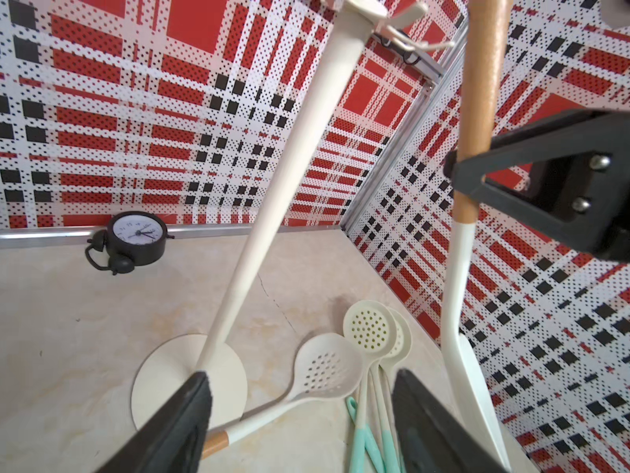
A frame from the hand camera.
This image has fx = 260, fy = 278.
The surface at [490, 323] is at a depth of 0.643 m.
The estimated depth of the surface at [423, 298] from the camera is 0.750 m.
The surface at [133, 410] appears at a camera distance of 0.294 m.
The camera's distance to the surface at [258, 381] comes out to 0.388 m.
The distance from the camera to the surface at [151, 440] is 0.062 m.
